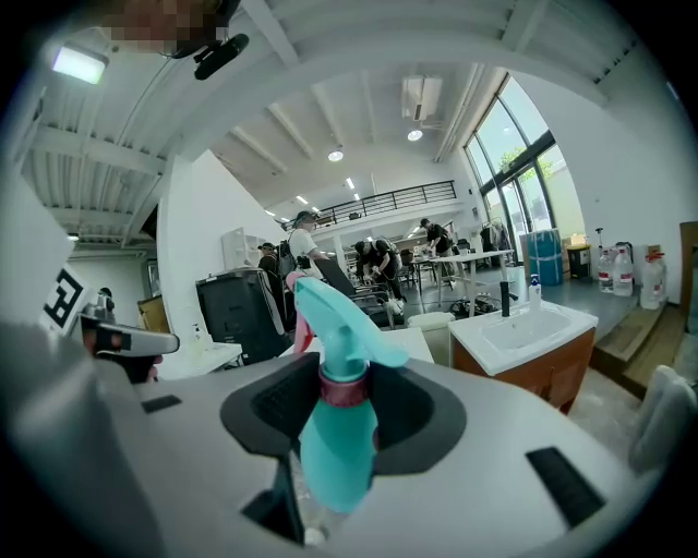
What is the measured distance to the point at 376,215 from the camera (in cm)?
575.1

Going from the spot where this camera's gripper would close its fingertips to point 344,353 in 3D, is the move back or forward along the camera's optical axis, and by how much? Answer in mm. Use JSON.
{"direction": "back", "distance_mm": 23}

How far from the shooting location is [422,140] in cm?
480.2

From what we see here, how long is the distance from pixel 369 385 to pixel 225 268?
10.685 ft

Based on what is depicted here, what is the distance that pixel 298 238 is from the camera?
153.1 cm

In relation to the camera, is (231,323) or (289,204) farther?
(289,204)

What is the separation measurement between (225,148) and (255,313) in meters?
6.501

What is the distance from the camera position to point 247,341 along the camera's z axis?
1.283m

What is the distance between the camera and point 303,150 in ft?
16.943

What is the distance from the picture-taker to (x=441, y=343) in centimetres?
94.9

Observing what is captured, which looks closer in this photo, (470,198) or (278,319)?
(278,319)

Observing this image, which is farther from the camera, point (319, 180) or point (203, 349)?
point (319, 180)

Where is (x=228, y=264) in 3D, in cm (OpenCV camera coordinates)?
(-208.8, -17.3, 249.8)

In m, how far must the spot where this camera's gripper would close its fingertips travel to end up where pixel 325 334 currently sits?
0.026

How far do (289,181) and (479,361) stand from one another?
7242 mm

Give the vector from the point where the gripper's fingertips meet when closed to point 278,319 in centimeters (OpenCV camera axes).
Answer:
(-78.1, 46.3, 163.6)

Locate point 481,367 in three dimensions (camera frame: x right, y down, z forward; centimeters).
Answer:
(44.9, 31.7, 42.3)

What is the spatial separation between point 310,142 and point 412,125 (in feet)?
11.890

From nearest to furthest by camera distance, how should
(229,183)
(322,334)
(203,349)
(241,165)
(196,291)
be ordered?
1. (322,334)
2. (203,349)
3. (196,291)
4. (229,183)
5. (241,165)

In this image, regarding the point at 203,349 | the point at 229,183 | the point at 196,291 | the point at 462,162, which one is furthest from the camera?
the point at 462,162

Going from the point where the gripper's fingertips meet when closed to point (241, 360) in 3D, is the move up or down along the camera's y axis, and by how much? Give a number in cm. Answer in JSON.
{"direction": "down", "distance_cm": 52.8}

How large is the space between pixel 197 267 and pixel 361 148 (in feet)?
20.938

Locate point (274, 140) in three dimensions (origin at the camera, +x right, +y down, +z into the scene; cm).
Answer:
(-261.0, -472.9, 455.2)

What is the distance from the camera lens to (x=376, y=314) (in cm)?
124.7

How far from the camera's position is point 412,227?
5.910 meters

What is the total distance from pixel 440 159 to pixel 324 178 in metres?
4.526

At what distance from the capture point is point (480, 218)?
423.7 centimetres
